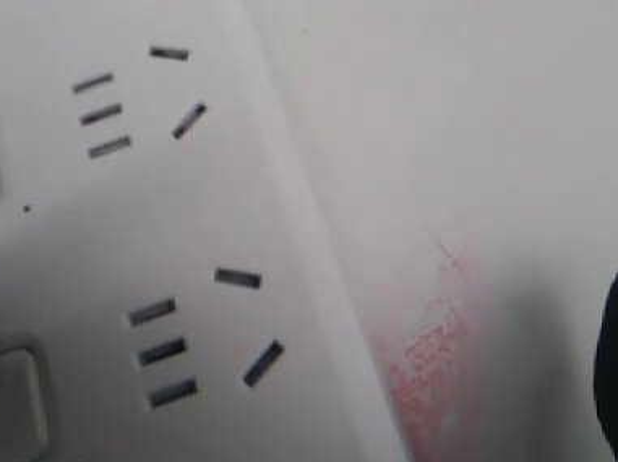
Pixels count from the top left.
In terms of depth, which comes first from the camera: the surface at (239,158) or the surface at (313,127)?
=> The surface at (239,158)
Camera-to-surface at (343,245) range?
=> 142 millimeters
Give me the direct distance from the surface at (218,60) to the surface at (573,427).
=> 82 millimeters
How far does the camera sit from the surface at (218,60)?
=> 131 millimeters
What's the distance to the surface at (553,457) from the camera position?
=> 133 millimeters
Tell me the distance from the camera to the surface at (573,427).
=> 134 millimeters
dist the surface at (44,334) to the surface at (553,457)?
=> 82 millimeters
